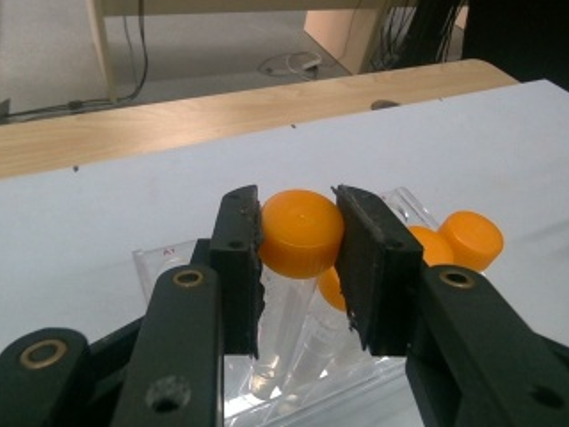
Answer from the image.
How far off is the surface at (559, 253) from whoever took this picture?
0.322 metres
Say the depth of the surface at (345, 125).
0.396 metres
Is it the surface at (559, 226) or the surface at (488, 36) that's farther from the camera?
the surface at (488, 36)
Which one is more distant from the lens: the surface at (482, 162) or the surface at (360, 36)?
the surface at (360, 36)
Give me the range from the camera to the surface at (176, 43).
1.909 metres
